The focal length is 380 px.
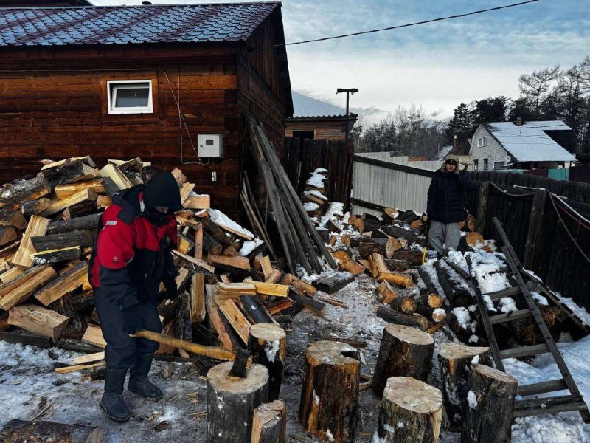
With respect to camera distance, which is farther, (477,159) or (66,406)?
(477,159)

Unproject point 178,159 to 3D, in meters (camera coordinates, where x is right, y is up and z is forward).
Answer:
(-2.23, 1.18, 7.33)

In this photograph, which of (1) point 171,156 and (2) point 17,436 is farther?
(1) point 171,156

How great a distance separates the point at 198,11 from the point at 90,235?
6309 millimetres

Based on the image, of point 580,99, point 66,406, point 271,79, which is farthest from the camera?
point 580,99

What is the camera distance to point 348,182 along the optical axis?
39.5 feet

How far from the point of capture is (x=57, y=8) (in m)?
9.36

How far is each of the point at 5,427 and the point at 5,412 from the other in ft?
2.21

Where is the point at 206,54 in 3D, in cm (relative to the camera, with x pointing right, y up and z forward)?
(-155, 294, 674)

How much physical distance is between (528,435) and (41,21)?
11017 millimetres

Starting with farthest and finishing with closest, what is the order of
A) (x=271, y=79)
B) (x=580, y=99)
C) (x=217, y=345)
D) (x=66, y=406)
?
(x=580, y=99) > (x=271, y=79) > (x=217, y=345) > (x=66, y=406)

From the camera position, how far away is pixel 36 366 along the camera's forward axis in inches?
160

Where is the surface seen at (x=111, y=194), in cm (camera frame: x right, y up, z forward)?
(-258, 38, 538)

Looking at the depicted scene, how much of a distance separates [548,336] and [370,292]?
3.16m

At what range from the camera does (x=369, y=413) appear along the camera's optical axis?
3588mm

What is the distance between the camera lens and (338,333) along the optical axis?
17.3 feet

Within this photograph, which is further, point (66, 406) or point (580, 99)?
point (580, 99)

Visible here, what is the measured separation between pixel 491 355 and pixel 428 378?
805 millimetres

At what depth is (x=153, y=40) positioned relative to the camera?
671 cm

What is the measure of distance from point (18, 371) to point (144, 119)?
4.84 m

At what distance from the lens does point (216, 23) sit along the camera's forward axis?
748 cm

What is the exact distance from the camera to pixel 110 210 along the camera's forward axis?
10.2 feet

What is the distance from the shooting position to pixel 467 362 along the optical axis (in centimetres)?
334
